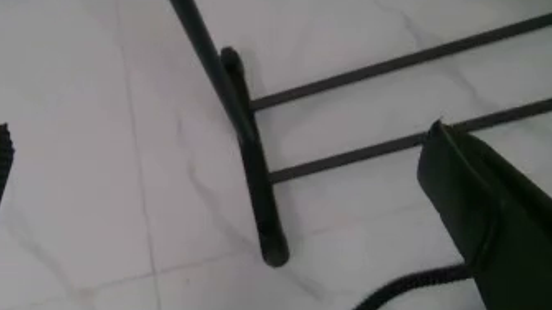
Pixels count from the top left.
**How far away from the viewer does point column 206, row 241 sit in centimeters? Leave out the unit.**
85.6

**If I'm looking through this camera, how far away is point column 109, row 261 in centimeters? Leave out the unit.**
86.0

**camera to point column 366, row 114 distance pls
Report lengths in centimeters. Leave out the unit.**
91.8

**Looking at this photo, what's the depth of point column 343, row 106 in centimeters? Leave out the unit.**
93.1

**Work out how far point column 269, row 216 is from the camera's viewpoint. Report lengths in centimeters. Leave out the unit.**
82.9

